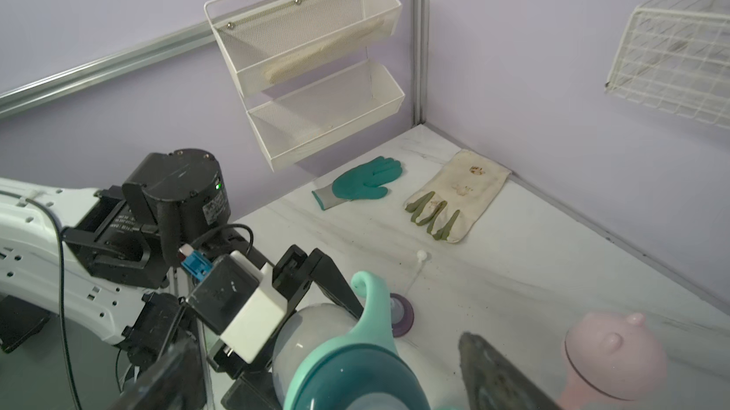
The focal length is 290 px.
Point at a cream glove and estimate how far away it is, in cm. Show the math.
Location: (449, 203)
Edges: (435, 176), (482, 212)
Size in pixels = √((482 − 435)² + (212 − 176)²) = 59 px
Actual size ≈ 12.9 cm
Distance from the camera = focal length × actual size / size in pixels = 290 × 12.9 / 59 = 63.4 cm
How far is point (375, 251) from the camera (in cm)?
60.4
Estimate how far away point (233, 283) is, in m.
0.15
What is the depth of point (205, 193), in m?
0.21
